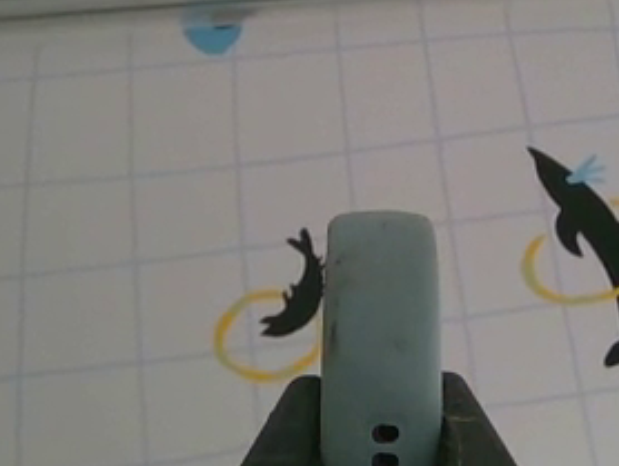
Q: Give the 3D distance separating the surface at <306, 282> and the surface at <112, 395>.
A: 16.0 cm
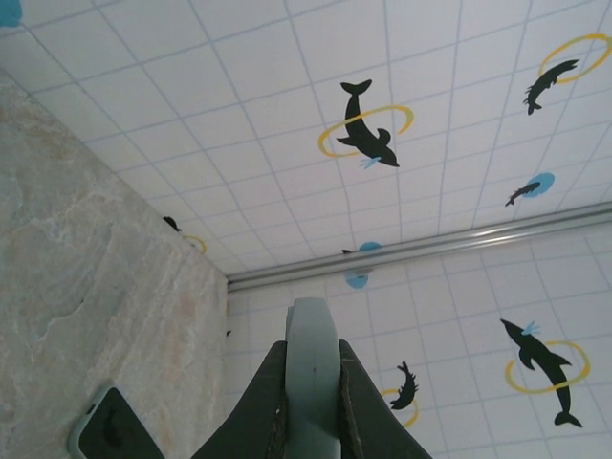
Q: Give the 3D distance separating the surface at <332, 439> and the surface at <281, 333>.
A: 71.9 cm
